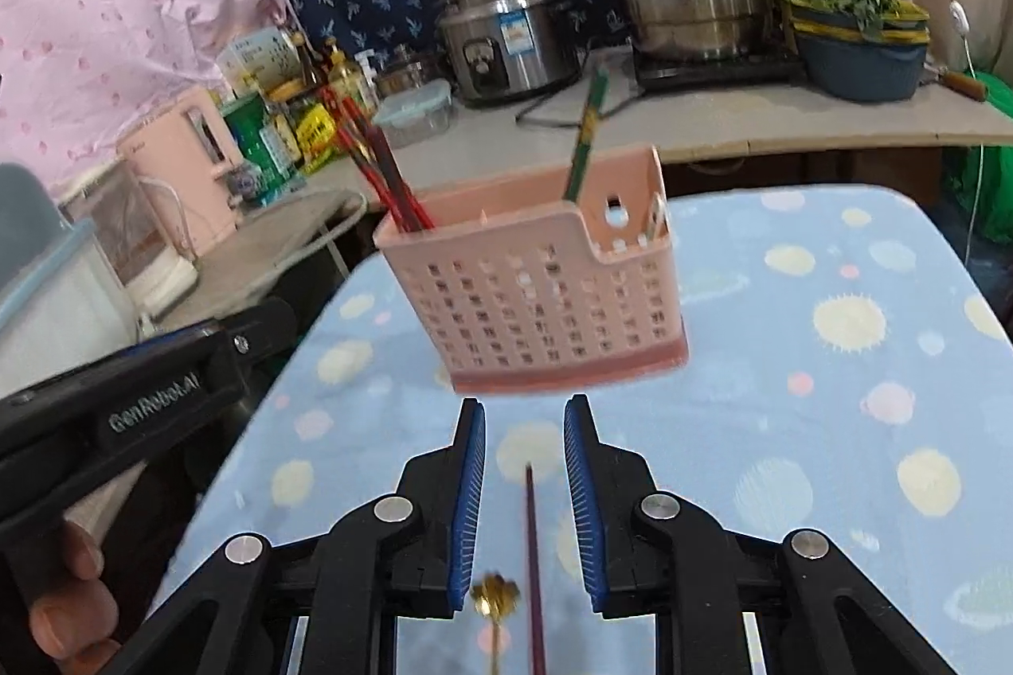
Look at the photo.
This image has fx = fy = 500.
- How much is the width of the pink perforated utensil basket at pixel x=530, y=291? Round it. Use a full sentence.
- The pink perforated utensil basket at pixel x=530, y=291 is approximately 18 cm in width.
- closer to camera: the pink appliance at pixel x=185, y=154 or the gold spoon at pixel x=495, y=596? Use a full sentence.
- Of the pink appliance at pixel x=185, y=154 and the gold spoon at pixel x=495, y=596, the shallower in depth is the gold spoon.
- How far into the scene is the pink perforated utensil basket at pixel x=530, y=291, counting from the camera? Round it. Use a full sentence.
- The pink perforated utensil basket at pixel x=530, y=291 appears at a camera distance of 31 cm.
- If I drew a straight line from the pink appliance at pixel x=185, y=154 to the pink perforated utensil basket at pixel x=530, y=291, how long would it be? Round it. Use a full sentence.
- Taking depth into account, the pink appliance at pixel x=185, y=154 and the pink perforated utensil basket at pixel x=530, y=291 are 64 cm apart.
